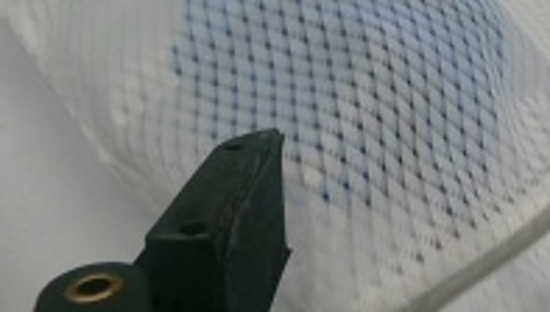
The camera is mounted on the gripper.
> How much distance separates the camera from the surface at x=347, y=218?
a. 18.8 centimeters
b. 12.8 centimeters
a. 18.8 centimeters
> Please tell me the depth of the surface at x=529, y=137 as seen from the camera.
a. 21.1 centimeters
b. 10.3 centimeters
a. 21.1 centimeters
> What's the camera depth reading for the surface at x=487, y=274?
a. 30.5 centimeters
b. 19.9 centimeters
b. 19.9 centimeters
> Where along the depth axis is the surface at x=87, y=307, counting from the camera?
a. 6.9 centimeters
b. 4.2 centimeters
a. 6.9 centimeters
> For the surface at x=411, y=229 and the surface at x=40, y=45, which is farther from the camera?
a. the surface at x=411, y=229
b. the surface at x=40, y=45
b. the surface at x=40, y=45
